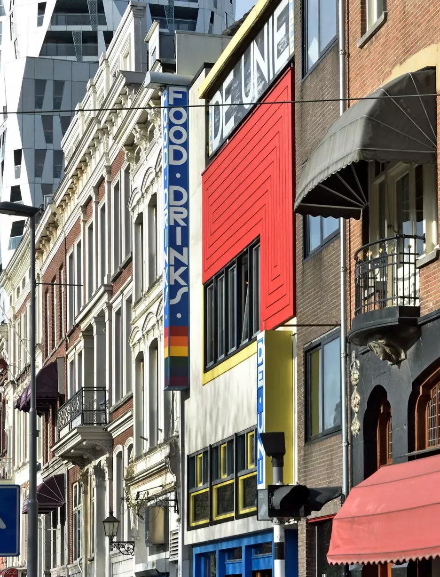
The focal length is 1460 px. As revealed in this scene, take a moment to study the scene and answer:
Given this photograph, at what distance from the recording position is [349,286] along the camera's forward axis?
23.1 metres

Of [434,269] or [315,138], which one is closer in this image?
[434,269]

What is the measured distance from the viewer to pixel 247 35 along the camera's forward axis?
30.3 meters

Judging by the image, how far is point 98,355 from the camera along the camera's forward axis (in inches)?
1866

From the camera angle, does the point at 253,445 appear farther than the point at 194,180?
No

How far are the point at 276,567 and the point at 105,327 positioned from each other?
33624 mm

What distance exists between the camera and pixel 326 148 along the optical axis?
66.6ft

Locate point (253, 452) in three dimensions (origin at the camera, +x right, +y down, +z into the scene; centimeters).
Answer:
(65, 323, 2870)

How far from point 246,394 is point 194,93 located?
9.39m

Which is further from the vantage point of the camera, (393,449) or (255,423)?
(255,423)

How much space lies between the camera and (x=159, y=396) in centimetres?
3819

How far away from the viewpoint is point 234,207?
3102 centimetres

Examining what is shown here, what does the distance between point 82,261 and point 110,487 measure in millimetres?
9700

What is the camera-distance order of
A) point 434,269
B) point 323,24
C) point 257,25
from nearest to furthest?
1. point 434,269
2. point 323,24
3. point 257,25

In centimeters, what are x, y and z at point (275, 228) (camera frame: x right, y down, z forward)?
(105, -114, 2777)

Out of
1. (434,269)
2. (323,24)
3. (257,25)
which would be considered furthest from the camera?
(257,25)

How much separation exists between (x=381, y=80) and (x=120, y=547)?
2178cm

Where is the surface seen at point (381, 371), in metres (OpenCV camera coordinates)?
(2.31, 1.18, 20.79)

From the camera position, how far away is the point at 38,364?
205 feet

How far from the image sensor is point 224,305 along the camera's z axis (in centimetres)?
3195

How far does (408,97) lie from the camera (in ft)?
63.4

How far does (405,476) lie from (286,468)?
822cm

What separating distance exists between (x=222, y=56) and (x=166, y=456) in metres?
9.66
